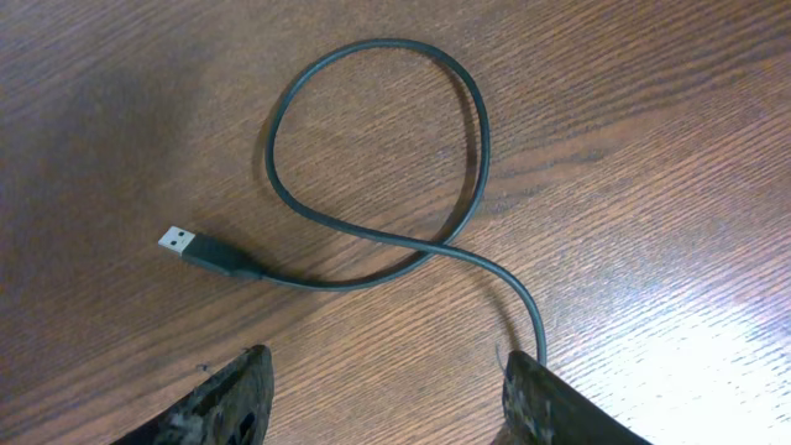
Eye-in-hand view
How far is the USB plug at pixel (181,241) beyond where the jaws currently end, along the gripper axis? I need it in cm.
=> Approx. 10.3 centimetres.
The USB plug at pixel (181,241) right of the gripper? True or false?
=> False
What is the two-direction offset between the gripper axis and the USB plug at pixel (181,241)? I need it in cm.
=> Left by 10.5 centimetres, down by 2.0 centimetres.
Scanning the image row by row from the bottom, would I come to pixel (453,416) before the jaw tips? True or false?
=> True.
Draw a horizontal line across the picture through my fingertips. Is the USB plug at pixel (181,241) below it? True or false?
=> False.
